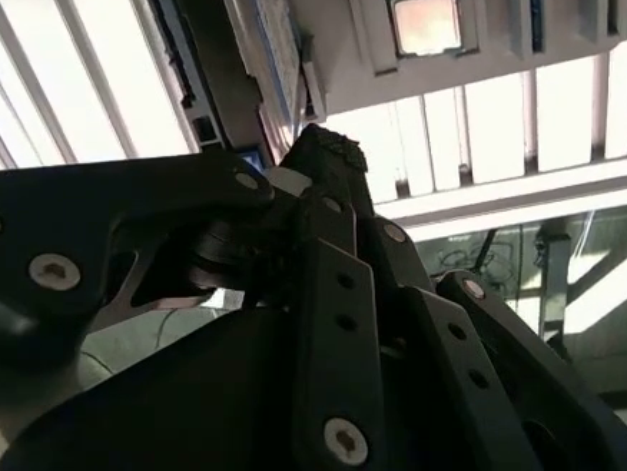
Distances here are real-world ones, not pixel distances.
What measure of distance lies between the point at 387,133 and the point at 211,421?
29.1cm

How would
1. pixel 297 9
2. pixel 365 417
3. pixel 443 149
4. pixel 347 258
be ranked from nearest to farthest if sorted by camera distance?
pixel 365 417, pixel 347 258, pixel 297 9, pixel 443 149

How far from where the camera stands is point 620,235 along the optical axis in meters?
1.425

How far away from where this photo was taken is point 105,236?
0.081m

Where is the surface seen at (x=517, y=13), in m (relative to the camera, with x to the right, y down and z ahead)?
(0.100, -0.109, 0.275)

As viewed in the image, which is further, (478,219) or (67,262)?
(478,219)

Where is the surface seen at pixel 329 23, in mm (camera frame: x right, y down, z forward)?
(9, -111, 291)

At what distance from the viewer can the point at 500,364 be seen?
0.359 ft

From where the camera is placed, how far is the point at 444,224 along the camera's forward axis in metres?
0.379

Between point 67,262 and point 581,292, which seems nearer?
point 67,262

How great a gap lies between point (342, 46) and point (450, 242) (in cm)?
117.9

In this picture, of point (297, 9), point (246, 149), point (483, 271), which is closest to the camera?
point (246, 149)

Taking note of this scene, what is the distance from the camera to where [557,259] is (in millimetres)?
1385

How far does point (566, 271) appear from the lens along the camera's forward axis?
1411 mm

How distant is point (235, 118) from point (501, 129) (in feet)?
0.727

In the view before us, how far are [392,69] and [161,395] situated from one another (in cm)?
26.3

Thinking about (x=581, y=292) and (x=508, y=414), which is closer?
(x=508, y=414)

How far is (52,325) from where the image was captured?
68mm

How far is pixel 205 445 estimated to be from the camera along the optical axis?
0.066 m

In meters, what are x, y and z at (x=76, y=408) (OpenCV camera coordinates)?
(-0.026, 0.019, 0.062)

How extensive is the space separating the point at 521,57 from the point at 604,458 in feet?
0.786

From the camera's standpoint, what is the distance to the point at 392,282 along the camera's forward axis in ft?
0.362

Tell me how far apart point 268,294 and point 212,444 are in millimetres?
42
